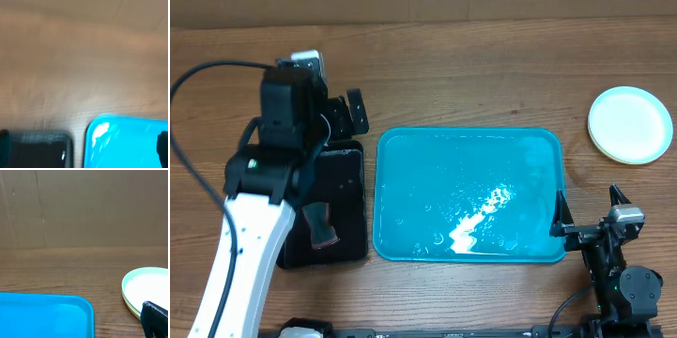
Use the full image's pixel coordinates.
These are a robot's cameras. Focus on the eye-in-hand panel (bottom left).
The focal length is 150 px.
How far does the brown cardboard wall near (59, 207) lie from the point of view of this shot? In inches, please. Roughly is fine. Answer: 22 inches, roughly.
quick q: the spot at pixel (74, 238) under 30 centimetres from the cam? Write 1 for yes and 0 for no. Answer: 0
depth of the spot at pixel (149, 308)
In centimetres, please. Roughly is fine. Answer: Depth: 9 centimetres.
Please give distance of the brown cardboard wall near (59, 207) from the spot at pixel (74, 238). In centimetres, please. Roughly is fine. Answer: Around 13 centimetres, point to point.
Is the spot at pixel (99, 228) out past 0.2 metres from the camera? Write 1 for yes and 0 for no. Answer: 1
